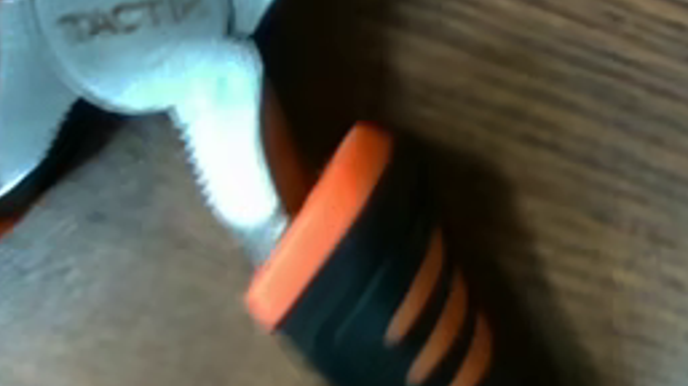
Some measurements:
Seen from the camera, the spot at pixel (x=204, y=237) lies further off than the spot at pixel (x=327, y=194) by about 2.4 cm.
The camera depth at the spot at pixel (x=277, y=28) is 8.1 cm.
The spot at pixel (x=526, y=379) sits 9.1 cm from the camera.
The range from the camera to the spot at pixel (x=121, y=191) is 9.2 cm.
A straight line from the spot at pixel (x=526, y=379) to the spot at pixel (x=327, y=194) would be 3.7 cm long.
